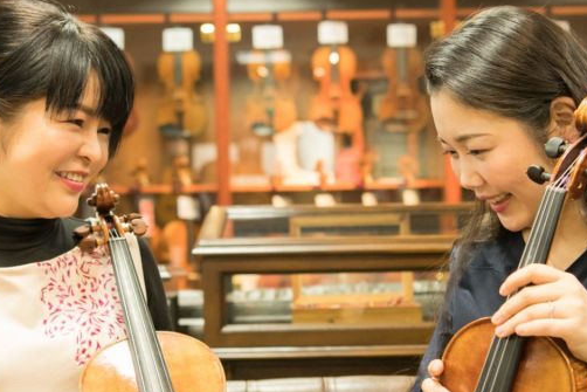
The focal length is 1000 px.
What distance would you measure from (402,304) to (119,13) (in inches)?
127

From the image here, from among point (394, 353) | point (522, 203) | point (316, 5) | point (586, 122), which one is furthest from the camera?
point (316, 5)

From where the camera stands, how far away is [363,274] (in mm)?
2390

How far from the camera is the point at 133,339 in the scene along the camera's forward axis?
139cm

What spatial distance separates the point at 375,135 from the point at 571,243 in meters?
3.71

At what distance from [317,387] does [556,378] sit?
80 cm

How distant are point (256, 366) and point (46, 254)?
0.85 metres

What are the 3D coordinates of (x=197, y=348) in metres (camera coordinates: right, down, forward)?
(-0.14, 0.22, 1.43)

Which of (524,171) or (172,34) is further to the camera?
(172,34)

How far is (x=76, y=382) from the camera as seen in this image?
147 cm

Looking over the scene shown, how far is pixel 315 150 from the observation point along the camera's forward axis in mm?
5174

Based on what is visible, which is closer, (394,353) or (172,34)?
(394,353)

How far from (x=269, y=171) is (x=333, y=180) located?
13.2 inches

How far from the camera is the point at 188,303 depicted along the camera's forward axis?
9.34ft

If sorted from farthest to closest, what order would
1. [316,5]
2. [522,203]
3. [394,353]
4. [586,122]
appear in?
[316,5], [394,353], [522,203], [586,122]

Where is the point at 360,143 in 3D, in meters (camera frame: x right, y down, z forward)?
(0.35, -0.27, 5.18)

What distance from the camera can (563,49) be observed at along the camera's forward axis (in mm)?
1481

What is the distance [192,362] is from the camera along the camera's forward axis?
1.41 m

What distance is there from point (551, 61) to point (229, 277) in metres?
1.09

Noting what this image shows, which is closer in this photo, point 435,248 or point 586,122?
point 586,122

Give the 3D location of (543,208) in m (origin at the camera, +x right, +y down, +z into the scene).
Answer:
(0.31, 0.02, 1.25)

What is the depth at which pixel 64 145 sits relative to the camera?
1475 mm

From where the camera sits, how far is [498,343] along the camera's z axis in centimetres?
124
